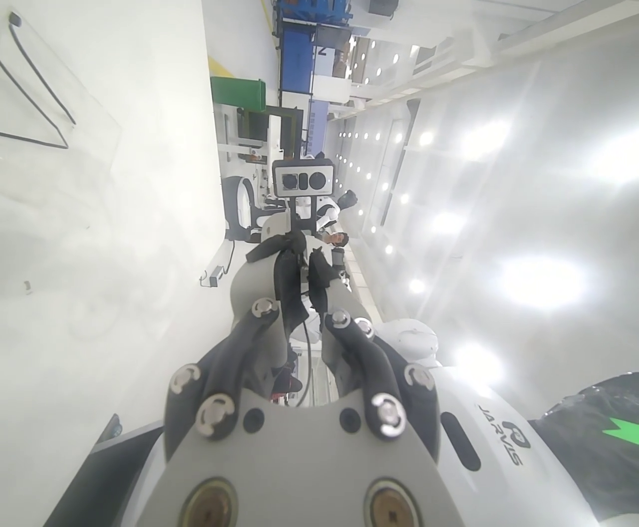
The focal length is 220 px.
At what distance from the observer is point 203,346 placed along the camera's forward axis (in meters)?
2.398

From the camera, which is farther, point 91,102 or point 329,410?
point 91,102

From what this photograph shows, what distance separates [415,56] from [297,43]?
104.38 inches

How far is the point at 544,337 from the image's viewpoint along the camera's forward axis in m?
3.195

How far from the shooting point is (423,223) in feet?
16.755

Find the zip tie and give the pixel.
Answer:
[48,85]

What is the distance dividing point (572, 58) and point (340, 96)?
13.269 ft

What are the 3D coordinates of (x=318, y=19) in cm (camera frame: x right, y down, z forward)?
(22.1, -468.2, 431.0)

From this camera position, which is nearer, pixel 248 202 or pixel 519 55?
pixel 248 202

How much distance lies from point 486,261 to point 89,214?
493.6 centimetres

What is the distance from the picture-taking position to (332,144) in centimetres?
660.7

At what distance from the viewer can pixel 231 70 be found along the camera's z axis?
2.473 m

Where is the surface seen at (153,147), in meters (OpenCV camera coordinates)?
(-0.236, -0.174, 0.340)

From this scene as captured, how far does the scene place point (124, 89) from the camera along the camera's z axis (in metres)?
0.279

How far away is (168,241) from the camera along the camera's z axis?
397mm

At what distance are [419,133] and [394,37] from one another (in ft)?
6.320

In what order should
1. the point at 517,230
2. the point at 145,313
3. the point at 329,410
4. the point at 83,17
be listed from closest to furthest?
the point at 329,410 → the point at 83,17 → the point at 145,313 → the point at 517,230

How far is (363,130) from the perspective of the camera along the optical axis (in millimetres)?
6443
